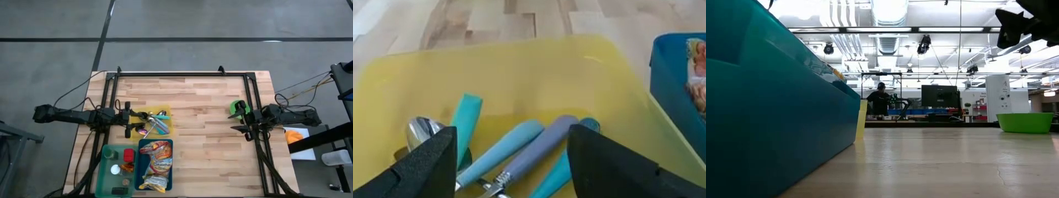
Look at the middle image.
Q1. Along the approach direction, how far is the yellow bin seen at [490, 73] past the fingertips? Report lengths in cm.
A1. That'd be 15 cm.

